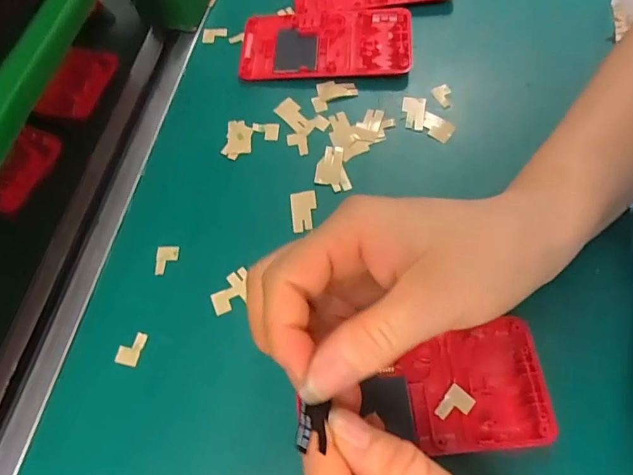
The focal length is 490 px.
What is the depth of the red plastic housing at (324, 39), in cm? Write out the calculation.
Edge pixels: (241, 46), (412, 41)
True size ≈ 12.4 cm
Size in pixels = sqrt((412 - 241)^2 + (46 - 41)^2) = 171 px
Depth = focal length * true size / size in pixels = 490 * 12.4 / 171 = 35.5 cm
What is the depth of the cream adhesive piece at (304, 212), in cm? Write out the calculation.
Edge pixels: (299, 192), (302, 233)
True size ≈ 2.5 cm
Size in pixels = sqrt((302 - 299)^2 + (233 - 192)^2) = 41 px
Depth = focal length * true size / size in pixels = 490 * 2.5 / 41 = 29.9 cm
